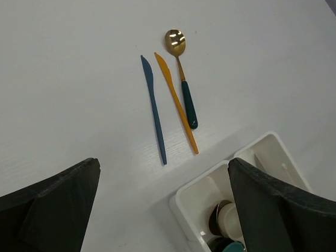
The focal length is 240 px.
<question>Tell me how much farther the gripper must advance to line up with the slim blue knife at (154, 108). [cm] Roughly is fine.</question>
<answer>19</answer>
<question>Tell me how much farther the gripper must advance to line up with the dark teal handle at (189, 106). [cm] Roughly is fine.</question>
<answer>20</answer>
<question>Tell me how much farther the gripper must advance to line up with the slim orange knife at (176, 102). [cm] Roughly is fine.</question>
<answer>21</answer>
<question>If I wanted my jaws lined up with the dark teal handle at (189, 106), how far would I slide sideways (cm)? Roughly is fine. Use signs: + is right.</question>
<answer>+3</answer>
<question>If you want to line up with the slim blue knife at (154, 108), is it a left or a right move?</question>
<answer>left</answer>
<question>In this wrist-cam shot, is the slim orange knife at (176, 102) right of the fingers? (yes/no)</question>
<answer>yes</answer>
